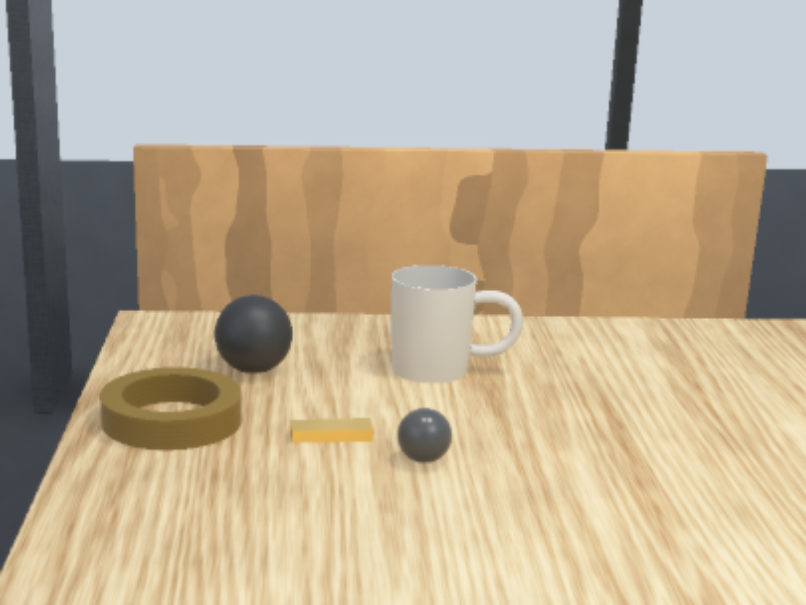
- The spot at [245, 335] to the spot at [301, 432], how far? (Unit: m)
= 0.13
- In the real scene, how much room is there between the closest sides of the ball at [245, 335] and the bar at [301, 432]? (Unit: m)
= 0.10
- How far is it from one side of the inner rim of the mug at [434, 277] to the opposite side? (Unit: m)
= 0.07
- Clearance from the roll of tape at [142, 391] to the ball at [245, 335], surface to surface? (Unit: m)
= 0.04
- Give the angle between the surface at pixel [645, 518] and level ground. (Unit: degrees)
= 0
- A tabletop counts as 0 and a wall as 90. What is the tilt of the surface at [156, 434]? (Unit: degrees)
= 90
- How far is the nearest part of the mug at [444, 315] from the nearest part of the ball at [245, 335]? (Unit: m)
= 0.08
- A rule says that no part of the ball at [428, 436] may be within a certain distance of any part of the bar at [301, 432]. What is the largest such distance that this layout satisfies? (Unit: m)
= 0.03
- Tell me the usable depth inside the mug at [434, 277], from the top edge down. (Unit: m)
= 0.08
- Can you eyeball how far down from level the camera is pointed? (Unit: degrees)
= 18
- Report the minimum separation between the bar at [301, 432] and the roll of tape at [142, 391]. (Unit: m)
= 0.04
